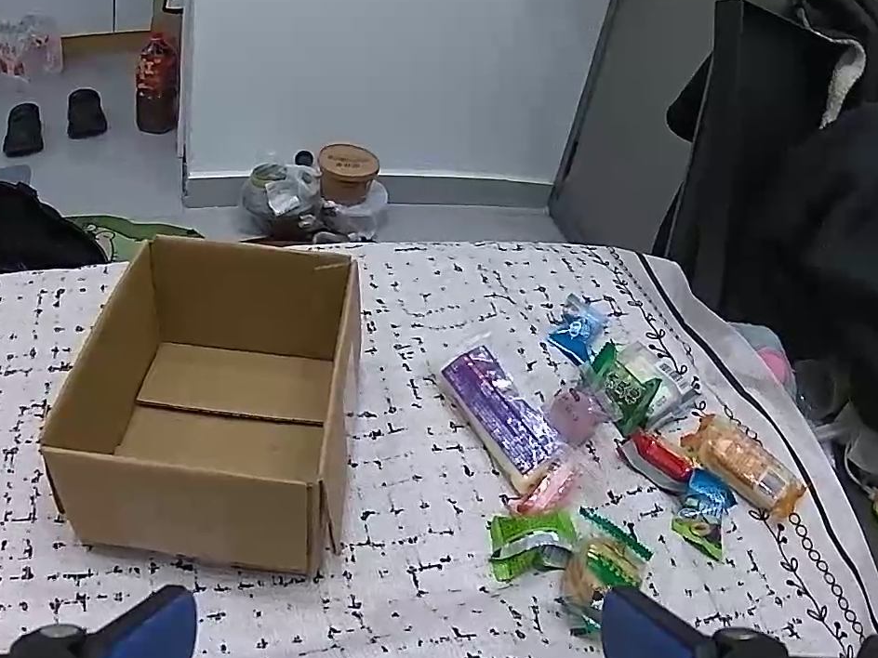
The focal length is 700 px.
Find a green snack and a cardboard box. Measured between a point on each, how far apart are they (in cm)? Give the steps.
Green snack: pixel (540, 540), depth: about 43.4 cm
Cardboard box: pixel (194, 431), depth: about 47.3 cm
Gap across the image: about 24.4 cm
Depth gap = 47.3 - 43.4 = 3.9 cm
Straight-line distance = sqrt(gap across the image^2 + depth gap^2) = sqrt(24.4^2 + 3.9^2) = 24.7 cm
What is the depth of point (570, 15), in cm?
136.6
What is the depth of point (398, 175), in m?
1.596
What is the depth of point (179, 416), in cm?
48.0
